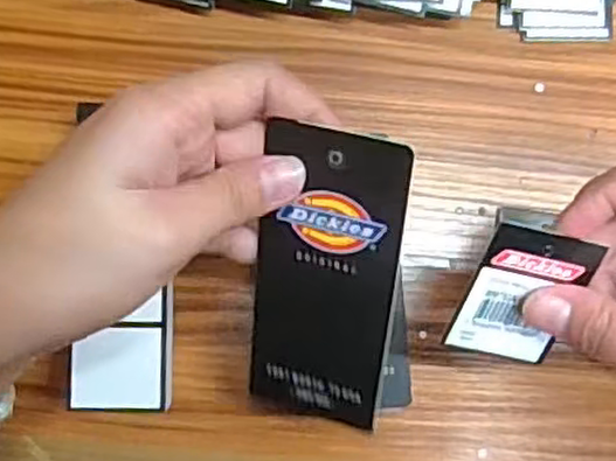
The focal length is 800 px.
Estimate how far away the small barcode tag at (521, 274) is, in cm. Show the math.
Endpoints: (553, 232), (495, 357)
Real span ~ 4.5 cm
Span in pixels = sqrt((553 - 495)**2 + (357 - 232)**2) = 138 px
Distance = focal length * real span / span in pixels = 800 * 4.5 / 138 = 26.1 cm
